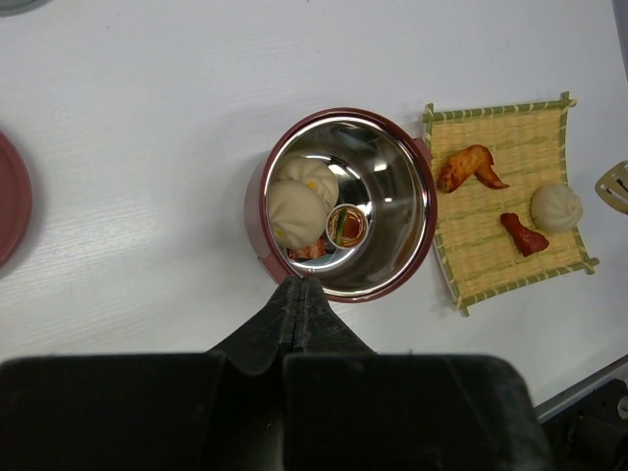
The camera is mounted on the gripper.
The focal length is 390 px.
Query: If I'm looking through this camera, how far away is the spot at pixel column 128, row 80?
Result: Roughly 316 millimetres
Query: Which would the camera see as farther away: the spot at pixel column 274, row 456 or the spot at pixel column 453, row 241?
Result: The spot at pixel column 453, row 241
Query: How far back from the lens is the spot at pixel column 577, row 130?
Result: Roughly 496 millimetres
Query: What distance is there between the spot at pixel column 274, row 456 and the spot at pixel column 453, row 241?
Result: Roughly 383 millimetres
Query: Range to the spot at pixel column 515, row 255?
Result: Roughly 451 millimetres
